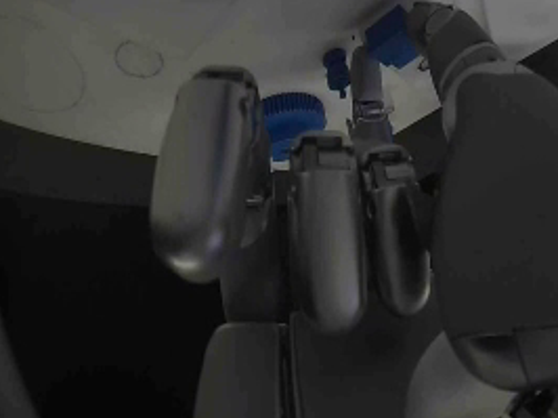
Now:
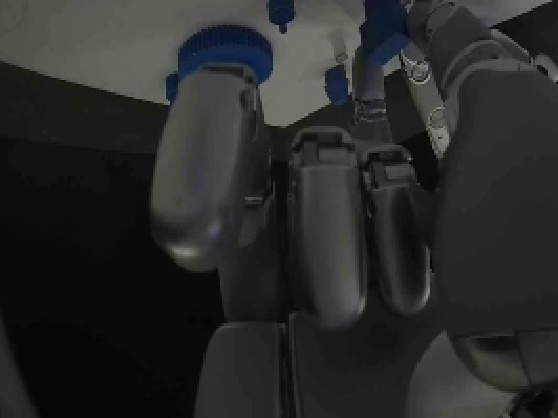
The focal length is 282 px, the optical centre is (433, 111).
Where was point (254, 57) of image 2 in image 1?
[309, 118]
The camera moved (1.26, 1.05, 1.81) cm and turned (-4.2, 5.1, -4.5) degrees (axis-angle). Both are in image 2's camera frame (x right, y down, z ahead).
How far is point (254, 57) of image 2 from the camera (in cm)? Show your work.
Same point in image 1: (309, 118)
Lens distortion: too large to triangulate
Estimated depth ~ 15.1 cm
